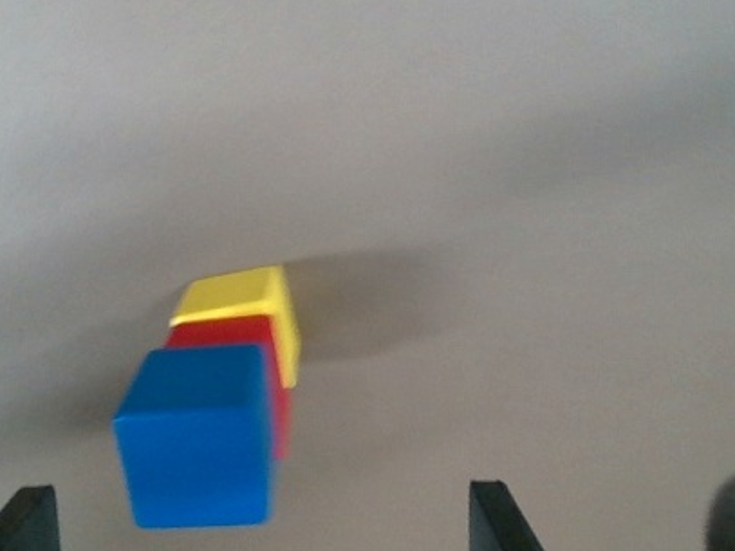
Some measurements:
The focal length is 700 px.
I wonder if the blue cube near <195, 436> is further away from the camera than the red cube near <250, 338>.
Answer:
No
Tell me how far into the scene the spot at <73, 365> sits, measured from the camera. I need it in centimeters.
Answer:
39.4 centimeters
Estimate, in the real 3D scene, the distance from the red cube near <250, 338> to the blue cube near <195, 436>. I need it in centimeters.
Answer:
6.7 centimeters
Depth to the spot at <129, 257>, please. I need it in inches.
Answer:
14.6 inches
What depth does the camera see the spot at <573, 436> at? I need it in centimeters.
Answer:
42.1 centimeters
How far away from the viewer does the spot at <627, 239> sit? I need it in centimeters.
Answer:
37.7 centimeters
